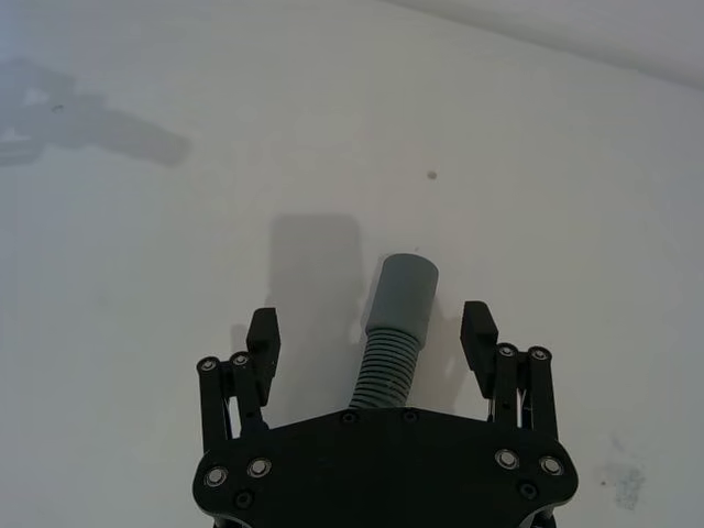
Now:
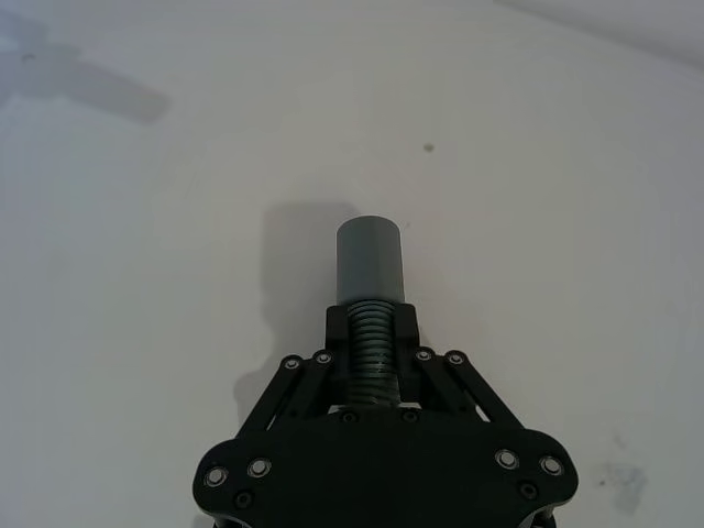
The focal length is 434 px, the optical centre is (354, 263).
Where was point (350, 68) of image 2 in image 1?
[353, 100]
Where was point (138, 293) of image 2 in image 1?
[169, 323]
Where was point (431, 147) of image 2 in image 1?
[435, 176]
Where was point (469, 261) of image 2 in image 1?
[472, 280]
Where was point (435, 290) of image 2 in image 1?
[441, 309]
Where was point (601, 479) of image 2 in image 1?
[602, 479]
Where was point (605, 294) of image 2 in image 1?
[601, 305]
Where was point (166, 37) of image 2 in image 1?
[182, 80]
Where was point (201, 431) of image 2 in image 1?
hidden
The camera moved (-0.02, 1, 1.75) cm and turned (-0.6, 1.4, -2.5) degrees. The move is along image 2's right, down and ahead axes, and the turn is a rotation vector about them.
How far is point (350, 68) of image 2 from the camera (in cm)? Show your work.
Same point in image 1: (353, 100)
Lens distortion: small
With the camera's turn undone = (353, 100) rotated by (0.6, -1.4, 2.5) degrees = (350, 95)
Parallax in y = 95 - 68 = 27 px
Pixels from centre = 95 - 263 = -168 px
Depth = (focal length * move down - pixels from centre * move ahead) / parallax = (434 * 1 - (-168) * 1.75) / 27 = (434 - (-294)) / 27 = 728 / 27 = 27.0 cm
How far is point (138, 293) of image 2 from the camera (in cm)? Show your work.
Same point in image 1: (169, 323)
Lens distortion: small
With the camera's turn undone = (169, 323) rotated by (0.6, -1.4, 2.5) degrees = (154, 311)
Parallax in y = 311 - 293 = 18 px
Pixels from centre = 311 - 263 = 48 px
Depth = (focal length * move down - pixels from centre * move ahead) / parallax = (434 * 1 - 48 * 1.75) / 18 = (434 - 84) / 18 = 350 / 18 = 19.4 cm
